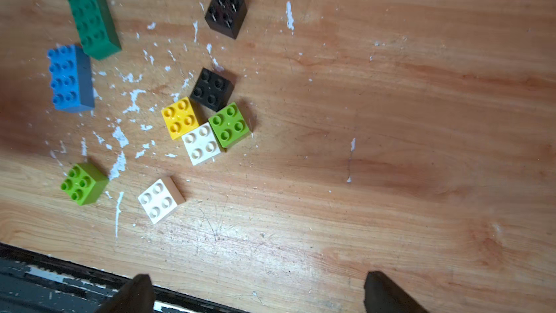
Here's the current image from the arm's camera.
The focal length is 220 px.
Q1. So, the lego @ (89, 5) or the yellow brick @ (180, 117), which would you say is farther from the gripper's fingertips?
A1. the lego

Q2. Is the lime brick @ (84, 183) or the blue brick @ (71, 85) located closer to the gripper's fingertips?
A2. the lime brick

